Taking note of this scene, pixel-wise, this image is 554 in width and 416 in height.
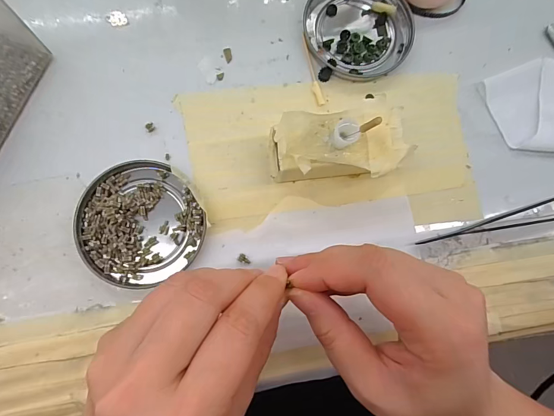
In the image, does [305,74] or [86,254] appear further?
[305,74]

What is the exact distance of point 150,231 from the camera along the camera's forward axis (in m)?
0.225

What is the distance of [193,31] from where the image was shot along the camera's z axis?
9.80 inches

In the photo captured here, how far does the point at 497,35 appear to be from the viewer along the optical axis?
265 millimetres

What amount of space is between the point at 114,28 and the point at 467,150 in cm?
26.8

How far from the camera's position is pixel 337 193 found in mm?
238

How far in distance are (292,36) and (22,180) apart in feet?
0.689

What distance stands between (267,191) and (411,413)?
0.148 meters

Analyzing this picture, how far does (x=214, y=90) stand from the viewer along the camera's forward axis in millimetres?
243

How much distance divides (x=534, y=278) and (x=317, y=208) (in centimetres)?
15.6

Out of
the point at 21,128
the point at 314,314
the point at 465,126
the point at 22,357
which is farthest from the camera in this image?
the point at 465,126

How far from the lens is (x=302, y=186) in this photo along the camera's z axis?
0.237 m

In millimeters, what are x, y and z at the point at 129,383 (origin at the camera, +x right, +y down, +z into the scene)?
(-52, 62, 121)

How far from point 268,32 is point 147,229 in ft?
0.541

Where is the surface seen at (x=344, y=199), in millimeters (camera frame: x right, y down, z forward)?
(46, -6, 237)

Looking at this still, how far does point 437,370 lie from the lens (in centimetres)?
13.8

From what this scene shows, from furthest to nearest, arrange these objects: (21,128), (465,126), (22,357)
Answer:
(465,126) → (21,128) → (22,357)

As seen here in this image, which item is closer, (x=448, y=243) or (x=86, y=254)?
(x=86, y=254)

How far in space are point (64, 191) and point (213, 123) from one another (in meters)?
0.108

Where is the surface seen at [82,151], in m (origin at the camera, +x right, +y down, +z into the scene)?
(-0.130, -0.038, 0.231)

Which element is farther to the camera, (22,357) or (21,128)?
(21,128)

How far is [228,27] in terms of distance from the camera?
0.821ft

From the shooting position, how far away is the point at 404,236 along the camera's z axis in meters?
0.235
